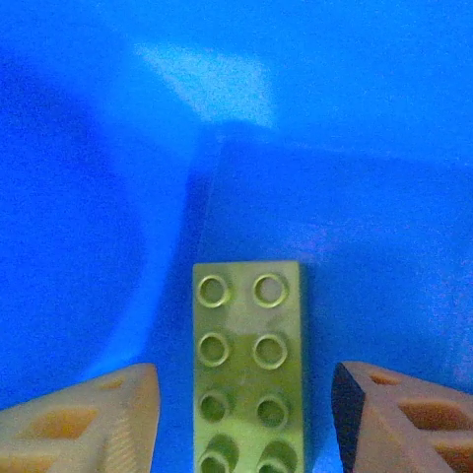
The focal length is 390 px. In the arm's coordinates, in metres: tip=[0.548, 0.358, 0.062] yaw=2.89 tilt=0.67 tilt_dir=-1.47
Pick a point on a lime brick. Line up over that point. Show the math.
Lime brick: at (245, 369)
Going straight down, the gripper lands at: (258, 374)
Offset right in the image ≈ -0.003 m
Offset up in the image ≈ 0.001 m
Image right, in the arm's axes = (cos(yaw), sin(yaw)) = (cos(2.89), sin(2.89)) = (-0.969, 0.249)
Image up, in the arm's axes = (-sin(yaw), cos(yaw)) = (-0.249, -0.969)
Move = offset right * image right + offset up * image up = -0.003 * (-0.969, 0.249) + 0.001 * (-0.249, -0.969) = (0.003, -0.002) m
Target = tip + move = (0.548, 0.358) + (0.003, -0.002) = (0.551, 0.356) m
Distance to move = sqrt(0.003^2 + (-0.002)^2) = 0.004 m
Lined up already (within 0.02 m)? 0.004 < 0.02, so yes
